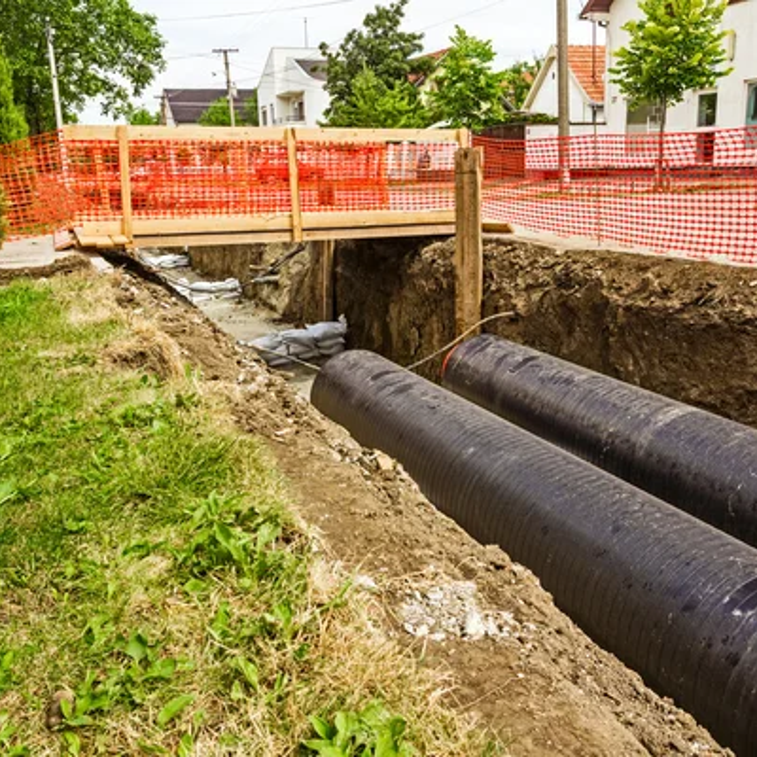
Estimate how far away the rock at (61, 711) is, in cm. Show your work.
Endpoints: (68, 689), (51, 729)
Actual size ~ 10.7 cm
Size in pixels = sqrt((68 - 51)**2 + (729 - 689)**2) = 43 px
Focal length ~ 790 px
Depth = focal length * actual size / size in pixels = 790 * 10.7 / 43 = 196.6 cm
